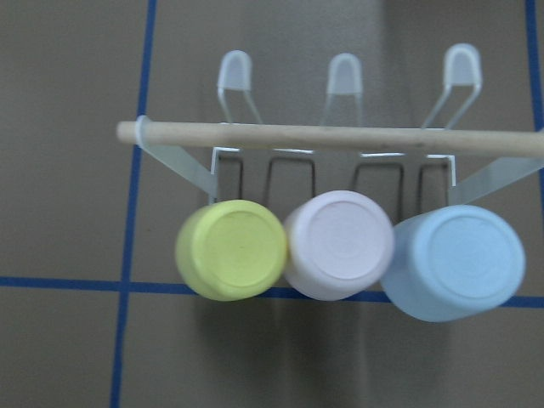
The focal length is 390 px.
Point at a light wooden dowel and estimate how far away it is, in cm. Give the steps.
Location: (202, 135)
Endpoints: (344, 149), (345, 128)
Apparent span = sqrt((345 - 344)^2 + (149 - 128)^2) = 21 px
Physical span ≈ 1.1 cm
Depth = focal length * physical span / apparent span = 390 * 1.1 / 21 = 20.4 cm
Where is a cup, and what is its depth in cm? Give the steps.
Location: (457, 265)
Endpoints: (381, 284), (520, 242)
Apparent span = sqrt((520 - 381)^2 + (284 - 242)^2) = 145 px
Physical span ≈ 8.3 cm
Depth = focal length * physical span / apparent span = 390 * 8.3 / 145 = 22.3 cm
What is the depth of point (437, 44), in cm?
39.6
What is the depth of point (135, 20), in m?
0.444
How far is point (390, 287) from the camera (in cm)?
25.0
